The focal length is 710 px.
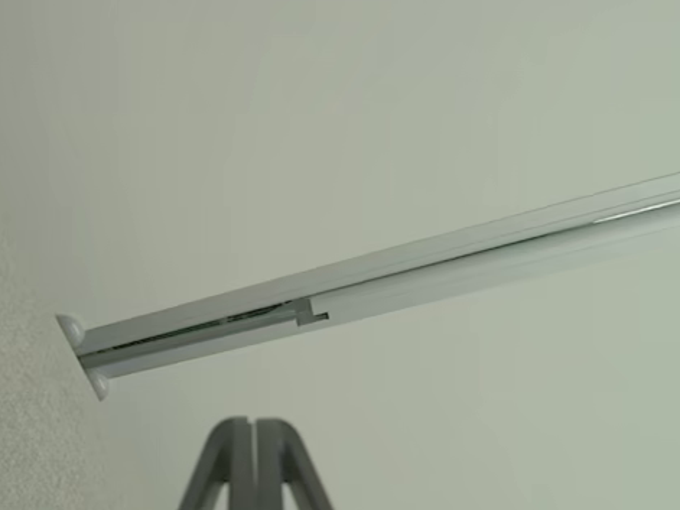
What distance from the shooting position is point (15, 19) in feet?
2.092

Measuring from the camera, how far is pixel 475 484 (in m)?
0.875

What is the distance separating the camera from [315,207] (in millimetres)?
727

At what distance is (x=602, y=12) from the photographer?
68.5 centimetres

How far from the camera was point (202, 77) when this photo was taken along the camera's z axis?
671mm

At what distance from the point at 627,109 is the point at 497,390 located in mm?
320

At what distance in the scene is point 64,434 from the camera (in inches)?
14.02

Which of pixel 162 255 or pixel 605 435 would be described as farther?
pixel 605 435

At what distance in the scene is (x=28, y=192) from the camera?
2.275 feet

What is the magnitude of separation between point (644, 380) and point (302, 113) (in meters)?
0.497

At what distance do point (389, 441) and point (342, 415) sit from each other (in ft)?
0.224

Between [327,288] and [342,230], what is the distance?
0.066 metres

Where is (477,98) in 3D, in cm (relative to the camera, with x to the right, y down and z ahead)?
(12.4, -14.0, 70.3)

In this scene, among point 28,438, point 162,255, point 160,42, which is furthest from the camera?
point 162,255

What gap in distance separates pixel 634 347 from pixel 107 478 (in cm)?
63.3

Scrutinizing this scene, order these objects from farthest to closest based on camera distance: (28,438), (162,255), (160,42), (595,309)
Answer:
(595,309) → (162,255) → (160,42) → (28,438)

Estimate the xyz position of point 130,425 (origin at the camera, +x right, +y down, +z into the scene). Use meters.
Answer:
(-0.247, 0.199, 0.802)

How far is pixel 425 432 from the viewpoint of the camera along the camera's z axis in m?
0.839

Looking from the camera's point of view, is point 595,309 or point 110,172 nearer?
point 110,172

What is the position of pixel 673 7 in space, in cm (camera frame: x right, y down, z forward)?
(28.9, -21.1, 68.9)

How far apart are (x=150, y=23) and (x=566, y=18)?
0.364 m

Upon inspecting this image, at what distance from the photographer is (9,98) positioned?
25.99 inches

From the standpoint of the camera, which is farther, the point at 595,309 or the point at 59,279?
the point at 595,309
